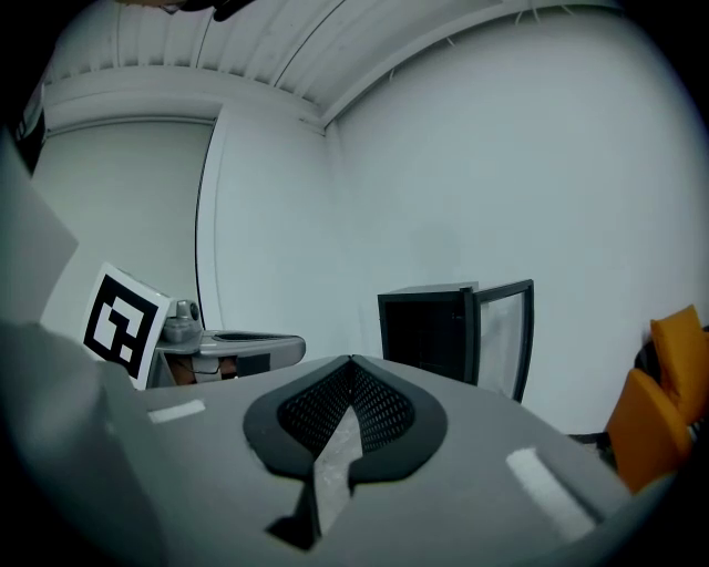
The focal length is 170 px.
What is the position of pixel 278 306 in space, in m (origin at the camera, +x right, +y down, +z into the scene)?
(-0.493, 0.167, 1.010)

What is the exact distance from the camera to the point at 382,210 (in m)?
1.124

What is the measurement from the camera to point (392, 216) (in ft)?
3.539

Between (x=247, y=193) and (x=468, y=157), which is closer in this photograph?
(x=468, y=157)

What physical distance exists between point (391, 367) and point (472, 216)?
96.1 centimetres

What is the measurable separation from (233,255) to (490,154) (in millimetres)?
1529

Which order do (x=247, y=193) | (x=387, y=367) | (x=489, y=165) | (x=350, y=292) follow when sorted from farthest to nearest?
(x=350, y=292) > (x=247, y=193) > (x=489, y=165) > (x=387, y=367)

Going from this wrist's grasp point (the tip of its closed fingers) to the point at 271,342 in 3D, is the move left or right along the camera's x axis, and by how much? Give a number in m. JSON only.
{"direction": "left", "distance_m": 0.072}

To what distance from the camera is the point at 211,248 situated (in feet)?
2.497

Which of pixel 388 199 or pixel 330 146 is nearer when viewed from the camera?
pixel 388 199

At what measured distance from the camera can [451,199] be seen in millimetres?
809

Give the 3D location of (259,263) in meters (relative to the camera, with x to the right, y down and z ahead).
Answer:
(-0.595, -0.107, 0.956)

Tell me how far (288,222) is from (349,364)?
1211 millimetres

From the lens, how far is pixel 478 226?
0.731 meters

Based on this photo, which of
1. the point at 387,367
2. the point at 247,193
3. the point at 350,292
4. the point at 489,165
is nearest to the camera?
the point at 387,367

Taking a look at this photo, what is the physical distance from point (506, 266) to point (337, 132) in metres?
1.860

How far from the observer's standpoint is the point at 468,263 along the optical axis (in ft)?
2.588

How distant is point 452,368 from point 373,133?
174.7cm

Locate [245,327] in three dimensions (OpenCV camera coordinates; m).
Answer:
(-0.641, 0.274, 0.853)

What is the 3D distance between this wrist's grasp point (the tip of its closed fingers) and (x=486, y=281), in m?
0.919

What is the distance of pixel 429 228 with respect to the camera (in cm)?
92.0

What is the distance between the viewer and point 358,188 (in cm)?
124.9

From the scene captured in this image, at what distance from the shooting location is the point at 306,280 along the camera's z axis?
1161mm

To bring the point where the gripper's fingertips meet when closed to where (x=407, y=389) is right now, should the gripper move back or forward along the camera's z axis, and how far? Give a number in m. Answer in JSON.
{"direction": "back", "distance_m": 0.036}

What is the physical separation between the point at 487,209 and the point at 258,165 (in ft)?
4.869

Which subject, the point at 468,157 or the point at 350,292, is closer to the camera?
the point at 468,157

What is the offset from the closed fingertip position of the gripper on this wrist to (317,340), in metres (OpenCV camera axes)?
(-0.271, 0.387, 1.057)
